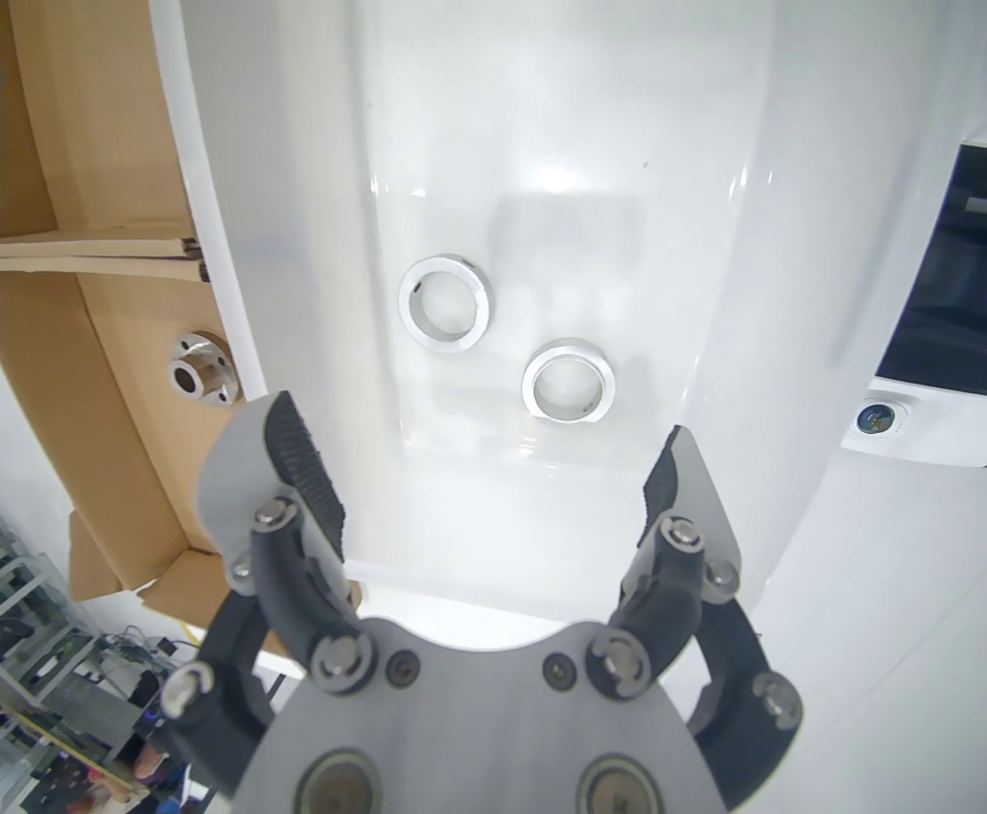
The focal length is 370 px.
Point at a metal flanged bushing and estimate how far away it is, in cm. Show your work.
Location: (440, 340)
Endpoints: (445, 254), (445, 352)
Span in pixels = 352 − 254 = 98 px
Actual span ≈ 4.9 cm
Distance = focal length × actual span / span in pixels = 370 × 4.9 / 98 = 18.5 cm
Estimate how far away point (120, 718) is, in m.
2.553
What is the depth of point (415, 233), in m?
0.190
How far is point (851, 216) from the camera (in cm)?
14.4
